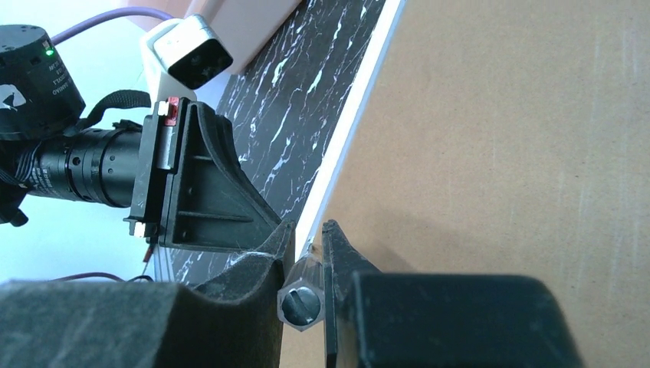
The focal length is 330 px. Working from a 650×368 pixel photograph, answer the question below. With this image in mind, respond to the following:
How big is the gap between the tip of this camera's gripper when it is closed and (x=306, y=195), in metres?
0.14

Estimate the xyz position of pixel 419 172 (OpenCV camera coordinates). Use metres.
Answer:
(0.048, -0.007, 0.169)

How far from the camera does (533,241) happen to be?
0.12m

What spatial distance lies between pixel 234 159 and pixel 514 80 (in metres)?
0.19

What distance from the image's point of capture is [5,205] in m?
0.23

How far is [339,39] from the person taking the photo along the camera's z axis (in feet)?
1.11

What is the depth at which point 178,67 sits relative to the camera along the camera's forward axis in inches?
8.91

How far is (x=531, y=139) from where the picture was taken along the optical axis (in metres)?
0.13

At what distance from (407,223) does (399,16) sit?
0.15m

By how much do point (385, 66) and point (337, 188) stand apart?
0.09 metres

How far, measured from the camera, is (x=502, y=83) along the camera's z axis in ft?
0.48

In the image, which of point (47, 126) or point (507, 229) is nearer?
point (507, 229)

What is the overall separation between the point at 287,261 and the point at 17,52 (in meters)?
0.20

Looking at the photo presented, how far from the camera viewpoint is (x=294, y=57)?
0.42 metres

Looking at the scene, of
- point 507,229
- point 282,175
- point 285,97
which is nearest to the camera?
point 507,229

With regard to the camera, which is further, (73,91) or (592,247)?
(73,91)

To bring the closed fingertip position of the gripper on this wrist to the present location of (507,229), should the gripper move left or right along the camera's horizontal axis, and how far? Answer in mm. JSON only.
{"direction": "right", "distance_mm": 77}

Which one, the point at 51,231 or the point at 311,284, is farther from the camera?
the point at 51,231

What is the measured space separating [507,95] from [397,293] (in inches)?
5.58

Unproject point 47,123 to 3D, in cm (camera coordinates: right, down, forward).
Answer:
(-17.6, -4.1, 20.8)

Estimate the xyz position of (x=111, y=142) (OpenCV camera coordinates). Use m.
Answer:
(-0.148, -0.031, 0.228)

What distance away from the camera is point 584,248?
0.343 feet

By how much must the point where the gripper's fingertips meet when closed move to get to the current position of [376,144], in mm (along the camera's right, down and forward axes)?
(39, -44, 55)

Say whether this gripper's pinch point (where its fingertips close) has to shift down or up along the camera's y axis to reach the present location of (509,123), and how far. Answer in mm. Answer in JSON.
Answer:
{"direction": "up", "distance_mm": 44}

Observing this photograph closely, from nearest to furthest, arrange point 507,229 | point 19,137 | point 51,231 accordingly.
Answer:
1. point 507,229
2. point 19,137
3. point 51,231

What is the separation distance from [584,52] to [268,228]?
18.8cm

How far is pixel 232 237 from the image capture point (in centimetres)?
22.7
